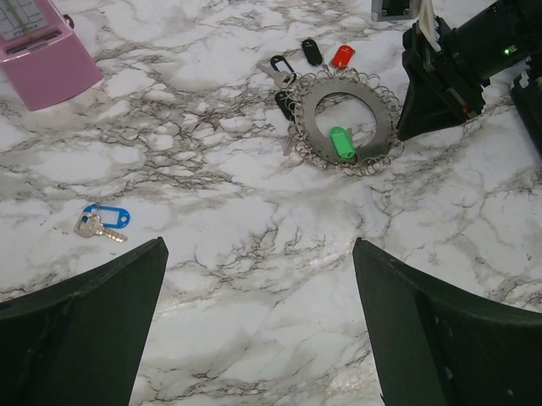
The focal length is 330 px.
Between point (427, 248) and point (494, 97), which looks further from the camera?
point (494, 97)

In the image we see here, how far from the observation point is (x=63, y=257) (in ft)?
1.086

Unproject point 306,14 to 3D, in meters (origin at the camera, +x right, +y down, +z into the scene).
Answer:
(0.050, -0.292, 0.500)

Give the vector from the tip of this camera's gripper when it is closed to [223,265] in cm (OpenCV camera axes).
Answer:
(-4.7, 4.3, 20.2)

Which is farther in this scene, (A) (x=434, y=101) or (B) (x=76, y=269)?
(A) (x=434, y=101)

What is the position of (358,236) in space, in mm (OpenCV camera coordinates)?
(99, 34, 384)

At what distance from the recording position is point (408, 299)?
3.61 inches

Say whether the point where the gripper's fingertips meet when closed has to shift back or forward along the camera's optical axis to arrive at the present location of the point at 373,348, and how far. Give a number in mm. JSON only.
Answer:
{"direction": "back", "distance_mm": 25}

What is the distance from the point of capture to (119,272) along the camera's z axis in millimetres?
106

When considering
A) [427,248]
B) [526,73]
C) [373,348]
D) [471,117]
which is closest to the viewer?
[373,348]

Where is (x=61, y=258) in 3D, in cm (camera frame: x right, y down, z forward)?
(-21.3, 5.2, 33.1)

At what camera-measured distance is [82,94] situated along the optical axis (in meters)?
0.399

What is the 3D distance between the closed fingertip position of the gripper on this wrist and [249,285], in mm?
209

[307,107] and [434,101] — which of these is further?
[307,107]

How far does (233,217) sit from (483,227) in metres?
0.311

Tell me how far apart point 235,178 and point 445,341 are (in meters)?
0.332

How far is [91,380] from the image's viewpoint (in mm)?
90

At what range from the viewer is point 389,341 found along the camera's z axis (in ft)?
0.348

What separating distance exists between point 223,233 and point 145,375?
0.153 meters

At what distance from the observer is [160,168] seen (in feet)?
1.244

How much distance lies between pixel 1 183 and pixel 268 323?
31.8 cm

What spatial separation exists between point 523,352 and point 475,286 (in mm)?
393

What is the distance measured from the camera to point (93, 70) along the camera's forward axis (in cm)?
39.6

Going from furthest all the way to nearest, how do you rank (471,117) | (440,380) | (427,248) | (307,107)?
(307,107) → (427,248) → (471,117) → (440,380)

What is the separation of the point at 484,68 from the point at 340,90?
17.8cm

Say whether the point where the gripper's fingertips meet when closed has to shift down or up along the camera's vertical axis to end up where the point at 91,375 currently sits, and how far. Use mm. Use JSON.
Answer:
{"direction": "down", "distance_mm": 27}

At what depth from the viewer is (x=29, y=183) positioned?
35.3 cm
